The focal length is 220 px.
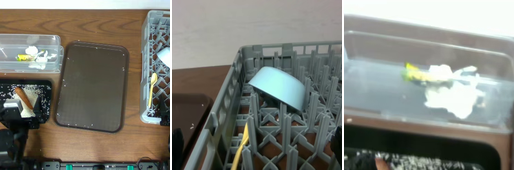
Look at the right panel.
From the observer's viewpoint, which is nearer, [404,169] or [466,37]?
[404,169]

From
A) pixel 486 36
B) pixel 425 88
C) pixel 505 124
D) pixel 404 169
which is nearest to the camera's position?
pixel 404 169

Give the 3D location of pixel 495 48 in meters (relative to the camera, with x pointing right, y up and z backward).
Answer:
(0.120, 0.067, -0.393)

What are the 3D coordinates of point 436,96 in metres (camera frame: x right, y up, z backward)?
(0.013, -0.018, -0.340)

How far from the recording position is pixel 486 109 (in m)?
0.332

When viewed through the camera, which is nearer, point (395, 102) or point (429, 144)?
point (429, 144)

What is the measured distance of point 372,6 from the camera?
2.113 ft

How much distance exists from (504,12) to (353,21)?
367 mm

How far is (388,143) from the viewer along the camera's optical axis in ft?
1.030

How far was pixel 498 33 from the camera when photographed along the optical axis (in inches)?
23.88

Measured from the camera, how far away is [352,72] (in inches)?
12.70

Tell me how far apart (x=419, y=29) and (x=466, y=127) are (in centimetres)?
19.1

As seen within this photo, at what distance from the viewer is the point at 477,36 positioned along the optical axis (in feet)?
1.278

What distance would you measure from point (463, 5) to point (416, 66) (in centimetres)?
24.4

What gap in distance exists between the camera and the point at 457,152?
30.0cm

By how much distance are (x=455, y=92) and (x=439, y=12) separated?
354 millimetres

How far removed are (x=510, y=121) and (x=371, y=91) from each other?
0.734ft

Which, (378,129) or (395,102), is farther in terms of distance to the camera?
(395,102)

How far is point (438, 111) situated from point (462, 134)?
0.169 ft

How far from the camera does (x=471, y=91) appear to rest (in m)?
0.311

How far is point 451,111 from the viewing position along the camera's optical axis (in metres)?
0.350

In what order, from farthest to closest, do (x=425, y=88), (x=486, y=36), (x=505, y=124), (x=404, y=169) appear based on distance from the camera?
1. (x=486, y=36)
2. (x=505, y=124)
3. (x=425, y=88)
4. (x=404, y=169)

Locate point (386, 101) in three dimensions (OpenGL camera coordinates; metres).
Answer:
(-0.061, -0.025, -0.359)
